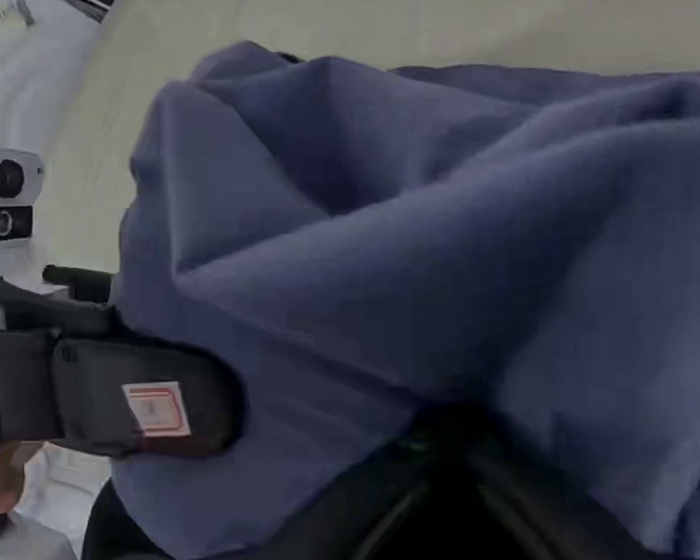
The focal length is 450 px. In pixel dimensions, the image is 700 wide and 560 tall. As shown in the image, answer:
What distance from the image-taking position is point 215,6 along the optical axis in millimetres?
314

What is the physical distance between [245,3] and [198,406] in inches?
10.48

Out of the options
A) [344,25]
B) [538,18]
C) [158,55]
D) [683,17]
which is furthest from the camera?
[158,55]

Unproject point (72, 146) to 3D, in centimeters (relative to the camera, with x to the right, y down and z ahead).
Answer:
(-40.5, -16.7, 56.5)

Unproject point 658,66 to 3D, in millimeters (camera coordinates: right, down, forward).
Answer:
(83, -58, 94)

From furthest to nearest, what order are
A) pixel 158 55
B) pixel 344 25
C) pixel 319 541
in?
pixel 158 55
pixel 344 25
pixel 319 541

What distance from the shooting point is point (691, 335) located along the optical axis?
0.233 feet

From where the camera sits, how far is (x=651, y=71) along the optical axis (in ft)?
0.312

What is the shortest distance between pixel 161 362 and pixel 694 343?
14.1 centimetres

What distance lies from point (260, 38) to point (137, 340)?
0.617 ft

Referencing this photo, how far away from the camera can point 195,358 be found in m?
0.139

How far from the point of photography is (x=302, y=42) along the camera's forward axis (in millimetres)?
209

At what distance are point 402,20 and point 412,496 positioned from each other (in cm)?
16.9

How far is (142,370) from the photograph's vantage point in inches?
5.29

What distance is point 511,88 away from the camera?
12.1 cm

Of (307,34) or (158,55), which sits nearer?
(307,34)

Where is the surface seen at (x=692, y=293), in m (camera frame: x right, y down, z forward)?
(0.065, 0.005, 0.071)

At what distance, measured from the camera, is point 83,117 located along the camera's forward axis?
1.851 feet

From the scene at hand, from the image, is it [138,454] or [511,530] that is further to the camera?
[138,454]

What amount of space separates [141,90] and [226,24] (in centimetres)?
14.6

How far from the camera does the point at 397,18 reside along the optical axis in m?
0.167

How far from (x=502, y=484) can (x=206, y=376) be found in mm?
97
